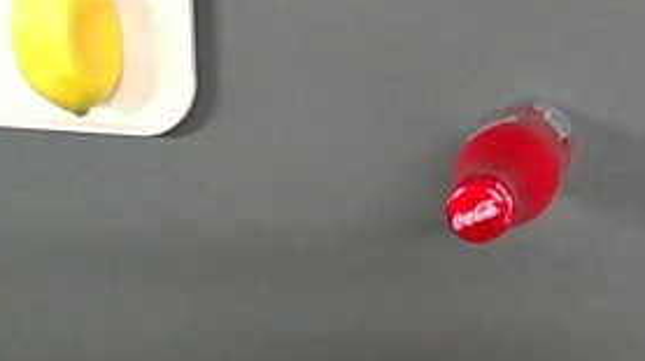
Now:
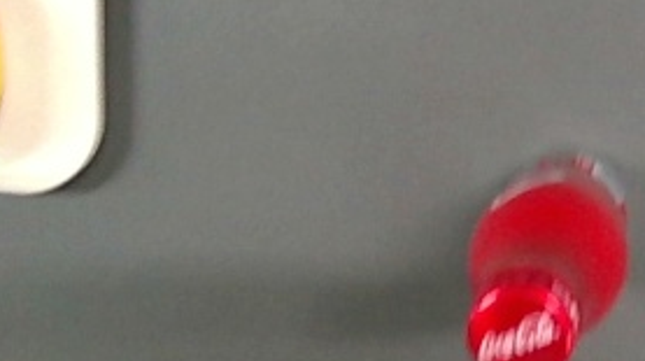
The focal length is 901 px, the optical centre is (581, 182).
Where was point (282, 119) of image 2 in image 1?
[325, 81]
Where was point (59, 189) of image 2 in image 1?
[165, 133]
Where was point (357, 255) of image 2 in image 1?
[381, 178]
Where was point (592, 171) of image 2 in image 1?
[544, 114]
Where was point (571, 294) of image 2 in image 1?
[510, 191]
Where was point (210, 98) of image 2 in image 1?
[273, 66]
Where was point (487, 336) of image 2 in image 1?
[456, 216]
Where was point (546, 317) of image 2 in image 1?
[490, 204]
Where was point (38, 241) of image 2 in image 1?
[152, 171]
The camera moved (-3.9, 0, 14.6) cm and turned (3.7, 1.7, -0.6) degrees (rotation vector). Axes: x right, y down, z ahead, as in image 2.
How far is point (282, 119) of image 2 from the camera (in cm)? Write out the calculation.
Match in image 1: (325, 81)
Lens distortion: small
With the camera's turn undone = (325, 81) rotated by (-3.7, -1.7, 0.6) degrees = (298, 136)
Disparity in y = 136 - 119 = 17 px
Pixels from centre = 136 - 182 = -46 px
Depth = (focal length * move down - pixels from centre * move ahead) / disparity = (901 * 0 - (-46) * 14.6) / 17 = (0 - (-671.6)) / 17 = 671.6 / 17 = 39.5 cm
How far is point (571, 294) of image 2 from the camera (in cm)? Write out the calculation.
Match in image 1: (510, 191)
Lens distortion: small
With the camera's turn undone = (510, 191) rotated by (-3.7, -1.7, 0.6) degrees = (482, 249)
Disparity in x = 482 - 571 = -89 px
Pixels from centre = 482 - 581 = -99 px
Depth = (focal length * move right - pixels from centre * move ahead) / disparity = (901 * (-3.9) - (-99) * 14.6) / (-89) = (-3513.9 - (-1445.4)) / (-89) = -2068.5 / (-89) = 23.2 cm
